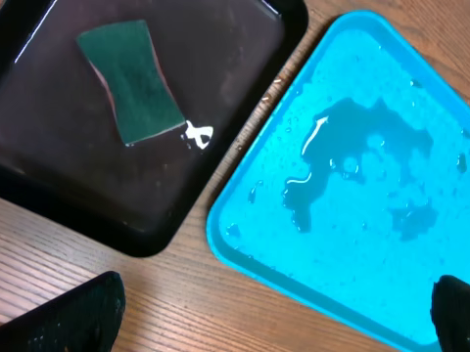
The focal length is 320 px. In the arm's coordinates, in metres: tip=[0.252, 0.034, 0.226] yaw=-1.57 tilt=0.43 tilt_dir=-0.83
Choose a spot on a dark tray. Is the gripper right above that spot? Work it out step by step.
Dark tray: pixel (49, 159)
Going straight down, the gripper lands at: (201, 172)
Error right in the picture ≈ -0.128 m
Error up in the picture ≈ 0.015 m
Picture right, in the arm's axes = (cos(yaw), sin(yaw)) = (cos(-1.57), sin(-1.57)) = (0.001, -1.000)
Picture up, in the arm's axes = (-sin(yaw), cos(yaw)) = (1.000, 0.001)
Move = error right * picture right + error up * picture up = -0.128 * (0.001, -1.000) + 0.015 * (1.000, 0.001) = (0.015, 0.128) m
Target = tip + move = (0.252, 0.034) + (0.015, 0.128) = (0.267, 0.162) m
Length of the move = sqrt(0.015^2 + 0.128^2) = 0.129 m
Lined up (within 0.02 m)? 0.129 >= 0.02, so no
